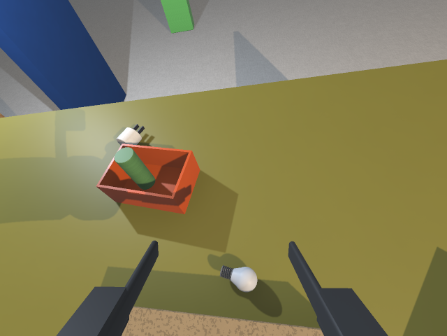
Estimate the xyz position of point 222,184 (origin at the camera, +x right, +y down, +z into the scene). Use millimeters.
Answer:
(-1, 22, 302)

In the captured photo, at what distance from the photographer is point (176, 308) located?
0.227 m

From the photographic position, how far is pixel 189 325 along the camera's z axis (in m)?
0.184

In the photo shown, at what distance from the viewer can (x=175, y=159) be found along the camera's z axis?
30.8cm

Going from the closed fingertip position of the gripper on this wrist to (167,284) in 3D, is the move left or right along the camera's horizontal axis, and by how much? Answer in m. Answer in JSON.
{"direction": "left", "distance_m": 0.061}

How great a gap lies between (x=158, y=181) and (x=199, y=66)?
5.206 feet

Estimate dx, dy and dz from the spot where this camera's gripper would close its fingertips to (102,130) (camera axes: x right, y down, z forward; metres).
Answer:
(-0.219, -0.120, 0.258)

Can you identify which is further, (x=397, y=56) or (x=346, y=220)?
(x=397, y=56)

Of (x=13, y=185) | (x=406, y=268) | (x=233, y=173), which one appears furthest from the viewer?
(x=13, y=185)

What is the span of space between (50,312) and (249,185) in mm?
267

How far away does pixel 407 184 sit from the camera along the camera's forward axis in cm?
26.3

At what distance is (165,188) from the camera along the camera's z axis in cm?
30.9

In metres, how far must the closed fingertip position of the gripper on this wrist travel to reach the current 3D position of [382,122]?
0.313

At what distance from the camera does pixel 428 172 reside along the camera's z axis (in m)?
0.268

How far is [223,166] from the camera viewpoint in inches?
12.54

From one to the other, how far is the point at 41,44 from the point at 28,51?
0.291ft

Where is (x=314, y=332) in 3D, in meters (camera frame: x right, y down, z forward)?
(0.070, 0.125, 0.169)

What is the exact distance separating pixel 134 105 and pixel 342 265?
0.423 metres

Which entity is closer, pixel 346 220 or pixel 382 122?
pixel 346 220

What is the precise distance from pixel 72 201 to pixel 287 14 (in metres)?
2.283

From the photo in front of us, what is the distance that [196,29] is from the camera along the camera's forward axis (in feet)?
6.736

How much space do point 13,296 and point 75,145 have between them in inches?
9.21

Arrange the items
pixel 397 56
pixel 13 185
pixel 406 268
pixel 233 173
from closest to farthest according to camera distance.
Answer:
pixel 406 268 → pixel 233 173 → pixel 13 185 → pixel 397 56

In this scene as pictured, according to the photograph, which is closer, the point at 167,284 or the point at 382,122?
the point at 167,284

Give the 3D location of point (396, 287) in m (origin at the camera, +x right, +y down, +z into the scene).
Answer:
(0.164, 0.113, 0.210)

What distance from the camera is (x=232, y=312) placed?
0.717ft

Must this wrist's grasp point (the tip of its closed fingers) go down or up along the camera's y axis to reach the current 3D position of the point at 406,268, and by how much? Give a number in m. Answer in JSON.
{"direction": "down", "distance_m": 0.046}
